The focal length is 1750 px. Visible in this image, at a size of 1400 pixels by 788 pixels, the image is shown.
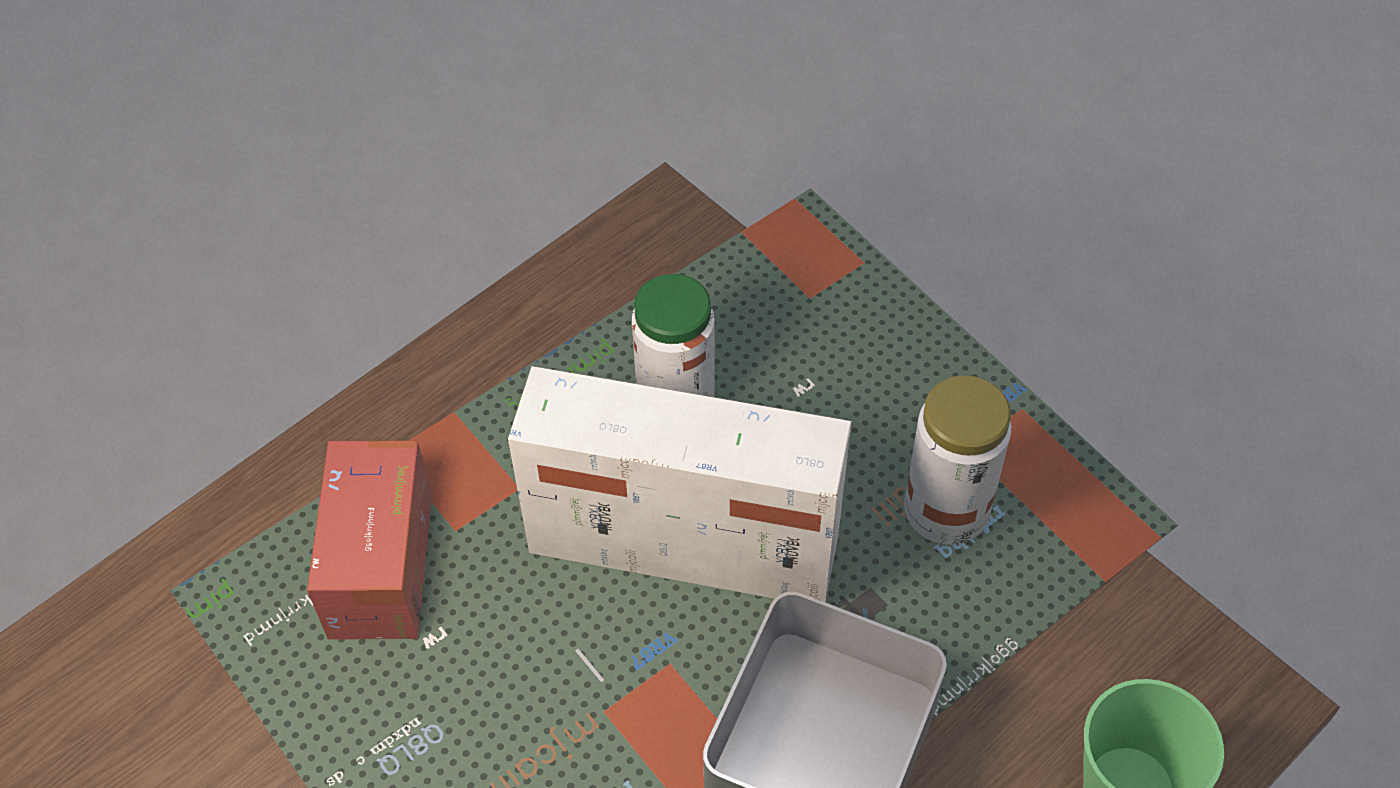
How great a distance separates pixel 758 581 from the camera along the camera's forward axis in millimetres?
1260

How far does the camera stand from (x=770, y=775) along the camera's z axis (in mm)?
1198

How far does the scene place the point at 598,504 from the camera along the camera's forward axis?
3.991ft

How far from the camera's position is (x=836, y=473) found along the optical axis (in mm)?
1151

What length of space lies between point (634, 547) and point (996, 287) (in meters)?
1.30

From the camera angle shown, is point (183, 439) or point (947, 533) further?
point (183, 439)

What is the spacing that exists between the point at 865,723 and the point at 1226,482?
1195mm

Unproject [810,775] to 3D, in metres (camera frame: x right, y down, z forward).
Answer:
(0.076, 0.262, 1.198)

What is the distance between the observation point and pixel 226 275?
246.9 centimetres

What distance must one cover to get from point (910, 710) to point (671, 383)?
0.968 feet

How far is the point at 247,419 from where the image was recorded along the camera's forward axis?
2333mm

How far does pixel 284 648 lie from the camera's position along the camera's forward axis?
1.26m

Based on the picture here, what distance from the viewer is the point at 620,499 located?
3.950 ft

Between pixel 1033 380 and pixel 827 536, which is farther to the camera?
pixel 1033 380

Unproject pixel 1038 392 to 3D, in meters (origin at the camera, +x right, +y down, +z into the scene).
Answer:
(0.454, -0.002, 2.346)

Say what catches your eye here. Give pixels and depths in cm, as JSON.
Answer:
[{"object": "box", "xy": [371, 540], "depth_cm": 121.9}]

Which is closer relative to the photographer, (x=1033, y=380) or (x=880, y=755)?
(x=880, y=755)

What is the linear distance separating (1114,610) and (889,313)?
0.31m
